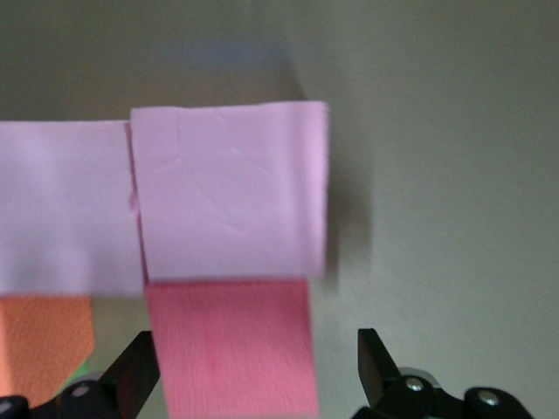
Input: From the camera's view, is the claim 'the pink block at (233,342) is not left of the orange block at (47,340)' mistaken?
(A) yes
(B) no
Output: B
Input: In a left-right flipped copy of this picture, which side would the pink block at (233,342) be on relative to the orange block at (47,340), left or right?
(A) left
(B) right
Output: A
